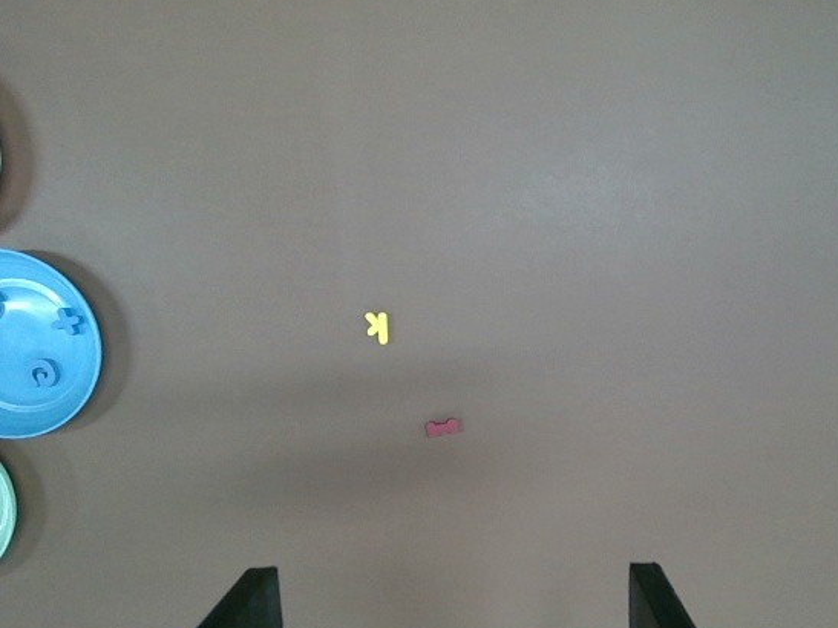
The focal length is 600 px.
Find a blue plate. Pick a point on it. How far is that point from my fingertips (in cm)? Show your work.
Where the fingertips would meet: pixel (454, 575), depth ≈ 16.4 cm
Blue plate: pixel (39, 320), depth ≈ 62.4 cm
Forward = object depth − fingertip depth = 62.4 − 16.4 = 46.0 cm
Right of the fingertips ≈ -47.2 cm
Down from the fingertips ≈ -10.1 cm
Straight-line distance = √(forward² + right² + down²) = √(46.0² + (-47.2)² + (-10.1)²) = 66.7 cm
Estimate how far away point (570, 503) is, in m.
0.67
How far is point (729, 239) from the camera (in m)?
0.62
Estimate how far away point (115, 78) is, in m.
0.59
